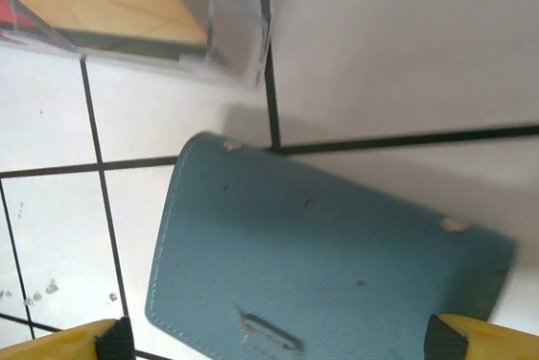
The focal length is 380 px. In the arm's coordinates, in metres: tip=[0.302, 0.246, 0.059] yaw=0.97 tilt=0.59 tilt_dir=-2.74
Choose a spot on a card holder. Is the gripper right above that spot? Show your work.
Card holder: at (327, 281)
Spot straight below the gripper: (315, 302)
Gap right in the image ≈ 0.004 m
Gap up in the image ≈ 0.006 m
Image right, in the arm's axes = (cos(yaw), sin(yaw)) = (cos(0.97), sin(0.97)) = (0.565, 0.825)
Image up, in the arm's axes = (-sin(yaw), cos(yaw)) = (-0.825, 0.565)
Move = gap right * image right + gap up * image up = 0.004 * (0.565, 0.825) + 0.006 * (-0.825, 0.565) = (-0.003, 0.007) m
Goal = tip + move = (0.302, 0.246) + (-0.003, 0.007) = (0.299, 0.253) m
Length of the move = sqrt((-0.003)^2 + 0.007^2) = 0.008 m
Lined up (within 0.02 m)? 0.008 < 0.02, so yes
